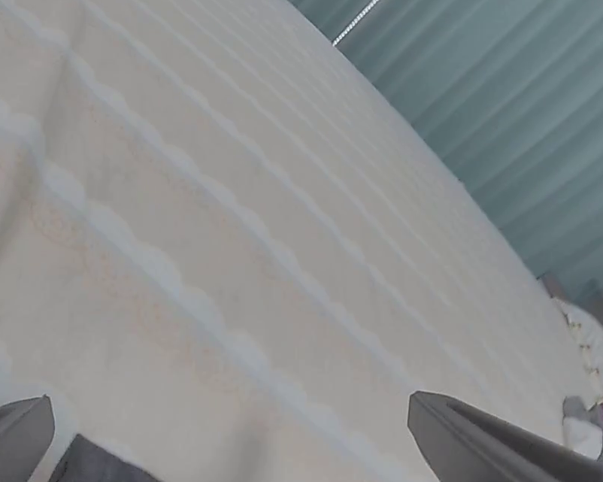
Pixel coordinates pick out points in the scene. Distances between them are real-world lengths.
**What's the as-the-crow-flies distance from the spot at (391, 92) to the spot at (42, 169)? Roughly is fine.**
1.38 meters

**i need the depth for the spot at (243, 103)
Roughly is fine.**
0.33 meters

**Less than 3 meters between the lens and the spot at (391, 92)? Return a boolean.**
true

